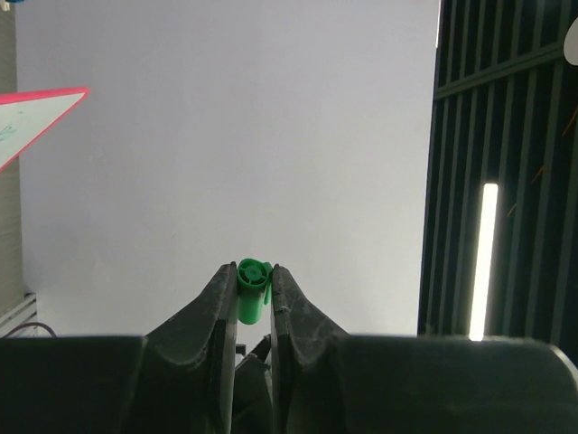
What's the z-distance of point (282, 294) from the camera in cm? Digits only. 10.4
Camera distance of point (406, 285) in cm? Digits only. 95.4
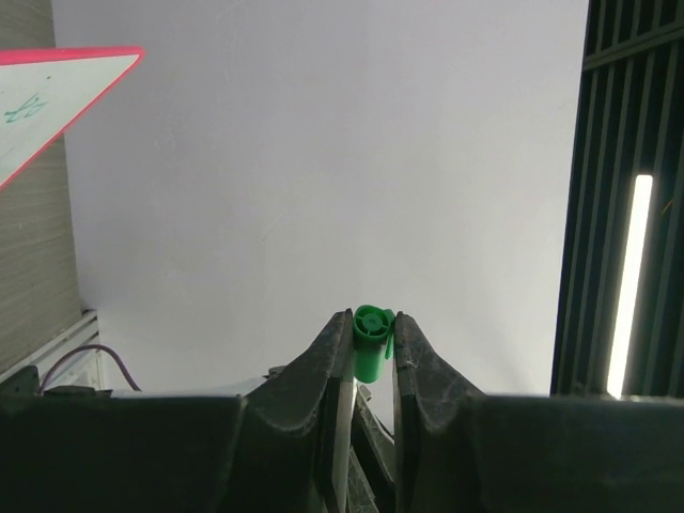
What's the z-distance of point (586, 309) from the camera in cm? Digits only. 280.5
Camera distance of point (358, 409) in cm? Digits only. 22.7
